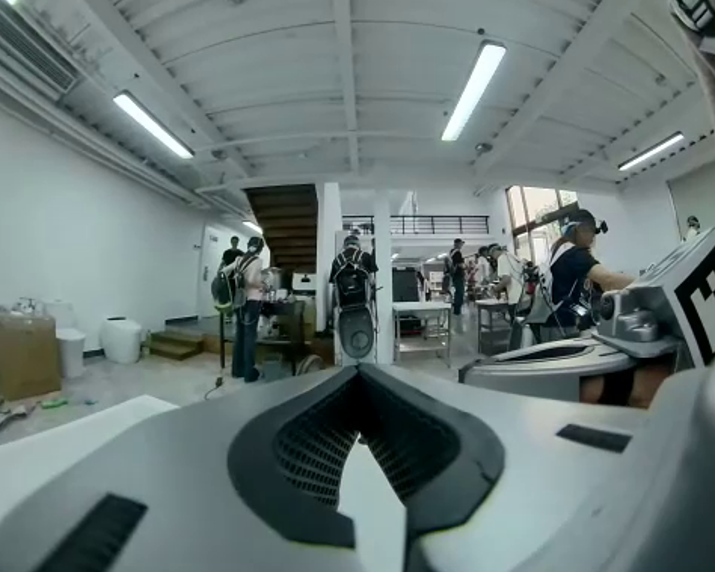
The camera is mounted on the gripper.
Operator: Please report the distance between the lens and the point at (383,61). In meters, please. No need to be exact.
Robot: ~1.30m.
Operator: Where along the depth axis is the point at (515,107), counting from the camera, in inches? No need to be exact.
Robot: ~65in.
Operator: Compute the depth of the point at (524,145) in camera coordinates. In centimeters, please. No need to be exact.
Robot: ~231cm.
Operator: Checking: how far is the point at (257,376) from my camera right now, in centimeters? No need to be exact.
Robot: ~233cm.
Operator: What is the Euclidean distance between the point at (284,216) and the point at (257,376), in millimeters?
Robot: ~2805mm.
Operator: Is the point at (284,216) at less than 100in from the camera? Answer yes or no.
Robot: No.
